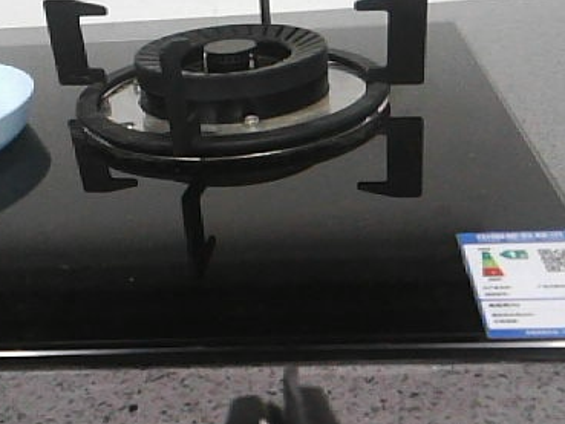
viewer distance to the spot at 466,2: 68.2 centimetres.
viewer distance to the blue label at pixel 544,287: 25.3 centimetres.
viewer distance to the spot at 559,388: 21.9 centimetres.
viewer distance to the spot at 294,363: 23.4 centimetres.
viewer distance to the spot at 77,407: 22.2 centimetres.
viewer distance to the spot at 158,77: 39.9 centimetres.
